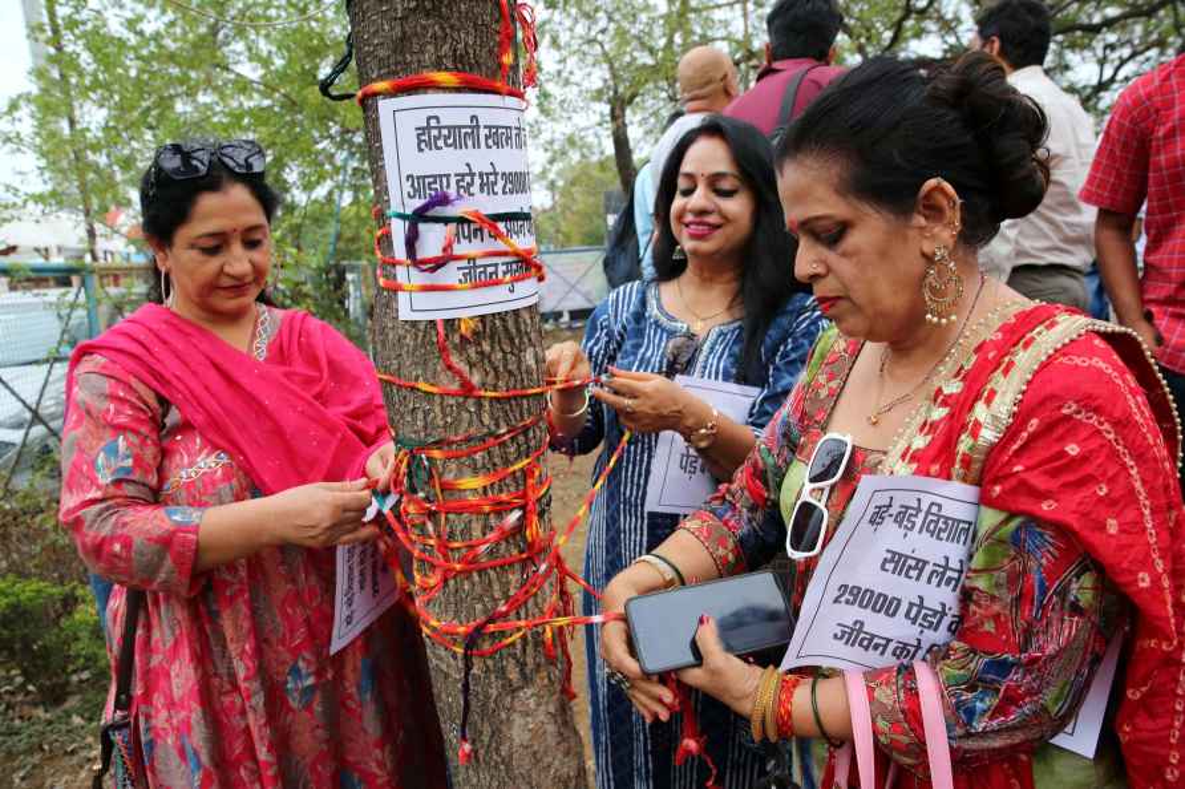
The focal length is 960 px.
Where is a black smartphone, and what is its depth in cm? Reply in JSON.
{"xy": [722, 602], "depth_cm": 88.6}
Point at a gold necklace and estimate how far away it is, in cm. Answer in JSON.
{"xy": [929, 373], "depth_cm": 86.3}
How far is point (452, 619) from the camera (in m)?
0.853
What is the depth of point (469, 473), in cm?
82.6
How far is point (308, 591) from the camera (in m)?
1.083
